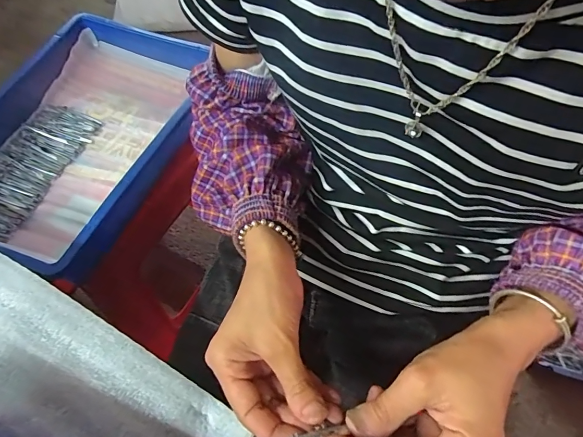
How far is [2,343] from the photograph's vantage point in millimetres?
283

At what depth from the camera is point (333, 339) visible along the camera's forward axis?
36.6 cm

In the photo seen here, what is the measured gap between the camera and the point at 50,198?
0.521m

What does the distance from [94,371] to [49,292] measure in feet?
0.244

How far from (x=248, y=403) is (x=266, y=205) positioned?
141mm

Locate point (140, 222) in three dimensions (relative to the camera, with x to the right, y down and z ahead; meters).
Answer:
(-0.216, 0.006, 0.536)

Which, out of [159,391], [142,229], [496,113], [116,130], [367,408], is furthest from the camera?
[116,130]

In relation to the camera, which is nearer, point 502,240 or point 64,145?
point 502,240

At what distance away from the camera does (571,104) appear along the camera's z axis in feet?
0.655

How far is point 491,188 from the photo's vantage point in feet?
0.858

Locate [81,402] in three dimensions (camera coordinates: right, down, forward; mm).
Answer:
(-152, 133, 273)

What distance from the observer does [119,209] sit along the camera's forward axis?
1.510ft

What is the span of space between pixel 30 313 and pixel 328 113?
0.279 meters

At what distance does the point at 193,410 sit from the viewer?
0.281 metres

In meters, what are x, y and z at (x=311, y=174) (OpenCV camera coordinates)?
(0.019, -0.044, 0.383)

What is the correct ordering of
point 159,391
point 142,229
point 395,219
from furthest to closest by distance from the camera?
point 142,229
point 395,219
point 159,391

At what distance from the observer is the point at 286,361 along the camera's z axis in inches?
9.86

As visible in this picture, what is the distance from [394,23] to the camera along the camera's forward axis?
0.209 metres

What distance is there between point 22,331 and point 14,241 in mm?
258

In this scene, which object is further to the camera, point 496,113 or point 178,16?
point 178,16

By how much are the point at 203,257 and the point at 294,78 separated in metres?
0.801

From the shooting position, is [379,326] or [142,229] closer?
[379,326]

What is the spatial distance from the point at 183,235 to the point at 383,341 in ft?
2.484
